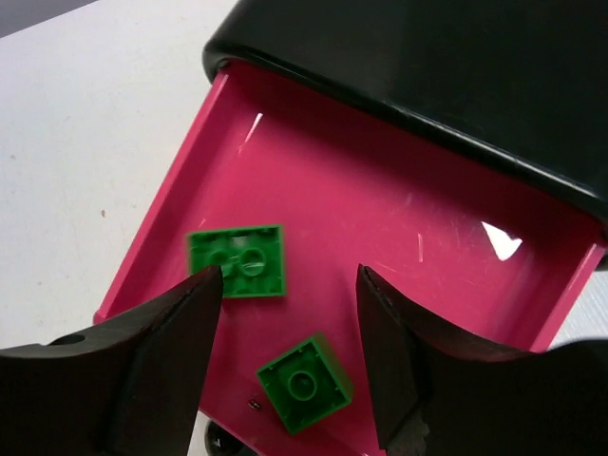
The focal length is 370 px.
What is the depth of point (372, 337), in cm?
11.8
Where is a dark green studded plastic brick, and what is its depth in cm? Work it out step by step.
Pixel: (248, 254)
Edges: (190, 266), (283, 260)
Size in the image = sqrt((283 - 190)**2 + (266 - 260)**2) = 93 px
Real size ~ 4.5 cm
Depth = focal length * real size / size in the image = 370 * 4.5 / 93 = 17.9 cm
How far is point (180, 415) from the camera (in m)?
0.10
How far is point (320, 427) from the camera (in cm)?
17.6
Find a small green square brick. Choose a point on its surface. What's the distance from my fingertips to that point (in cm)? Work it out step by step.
Where the fingertips would meet: pixel (288, 275), depth ~ 14.9 cm
Small green square brick: pixel (307, 384), depth ~ 16.3 cm
Forward = object depth - fingertip depth = 16.3 - 14.9 = 1.4 cm
Right of the fingertips ~ 0.8 cm
Down from the fingertips ~ 5.0 cm
Straight-line distance = sqrt(forward**2 + right**2 + down**2) = sqrt(1.4**2 + 0.8**2 + 5.0**2) = 5.3 cm
